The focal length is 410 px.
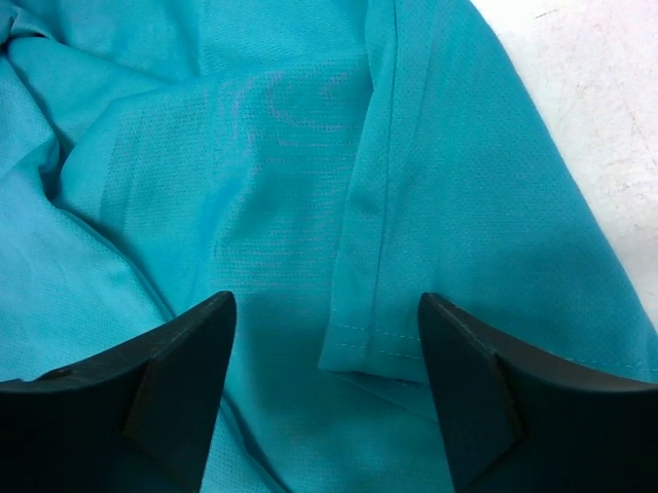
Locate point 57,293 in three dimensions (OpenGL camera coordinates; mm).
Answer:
(-124, -22, -184)

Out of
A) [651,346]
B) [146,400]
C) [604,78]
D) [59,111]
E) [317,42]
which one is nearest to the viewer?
[146,400]

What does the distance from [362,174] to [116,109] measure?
0.12 m

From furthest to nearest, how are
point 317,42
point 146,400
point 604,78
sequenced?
1. point 317,42
2. point 604,78
3. point 146,400

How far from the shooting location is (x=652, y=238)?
0.13 meters

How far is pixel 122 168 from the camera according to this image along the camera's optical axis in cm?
17.5

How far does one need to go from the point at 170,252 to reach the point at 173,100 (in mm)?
65

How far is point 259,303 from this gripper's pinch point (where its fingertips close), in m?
0.02

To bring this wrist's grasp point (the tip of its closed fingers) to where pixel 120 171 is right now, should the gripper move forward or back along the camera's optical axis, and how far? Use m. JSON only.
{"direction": "forward", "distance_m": 0.026}

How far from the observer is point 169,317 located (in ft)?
0.55

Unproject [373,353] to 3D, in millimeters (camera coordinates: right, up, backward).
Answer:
(16, -37, -139)

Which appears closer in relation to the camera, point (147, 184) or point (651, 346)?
point (651, 346)

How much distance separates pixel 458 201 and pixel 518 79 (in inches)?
2.04

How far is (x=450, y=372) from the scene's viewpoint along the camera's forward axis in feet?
0.35

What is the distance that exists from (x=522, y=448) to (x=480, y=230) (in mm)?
83

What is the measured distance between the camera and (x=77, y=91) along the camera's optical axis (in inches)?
7.74

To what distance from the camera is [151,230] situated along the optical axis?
175 mm

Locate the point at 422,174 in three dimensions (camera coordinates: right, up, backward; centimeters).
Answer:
(3.4, 2.6, -14.6)

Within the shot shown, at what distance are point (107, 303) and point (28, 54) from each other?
142 millimetres

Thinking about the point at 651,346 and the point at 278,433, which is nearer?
the point at 651,346

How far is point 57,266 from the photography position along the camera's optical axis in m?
0.18

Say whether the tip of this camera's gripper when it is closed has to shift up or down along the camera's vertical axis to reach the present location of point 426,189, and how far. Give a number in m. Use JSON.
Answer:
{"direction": "up", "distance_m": 0.039}

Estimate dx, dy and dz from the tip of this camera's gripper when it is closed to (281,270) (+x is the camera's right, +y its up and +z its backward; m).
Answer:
(-0.014, 0.009, -0.005)

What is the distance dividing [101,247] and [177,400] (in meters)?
0.10

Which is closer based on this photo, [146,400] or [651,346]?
[146,400]

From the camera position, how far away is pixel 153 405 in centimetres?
8.3

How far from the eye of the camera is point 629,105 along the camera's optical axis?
14.1 cm
